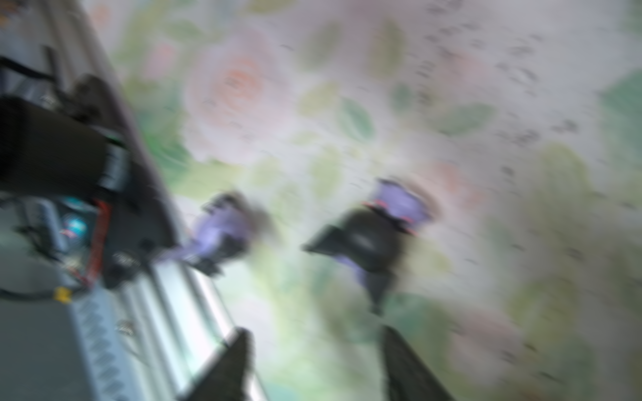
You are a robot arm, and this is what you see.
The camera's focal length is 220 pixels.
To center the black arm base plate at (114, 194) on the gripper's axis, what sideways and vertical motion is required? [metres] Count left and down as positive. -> [0.17, -0.01]
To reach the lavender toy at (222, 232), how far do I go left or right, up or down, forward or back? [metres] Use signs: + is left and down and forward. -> [0.05, -0.02, 0.05]
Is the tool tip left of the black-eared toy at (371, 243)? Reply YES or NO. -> YES
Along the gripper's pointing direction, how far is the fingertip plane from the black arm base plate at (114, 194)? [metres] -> 0.12
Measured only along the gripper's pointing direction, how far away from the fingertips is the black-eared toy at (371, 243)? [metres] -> 0.03
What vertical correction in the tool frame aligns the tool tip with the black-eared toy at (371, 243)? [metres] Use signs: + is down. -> -0.02
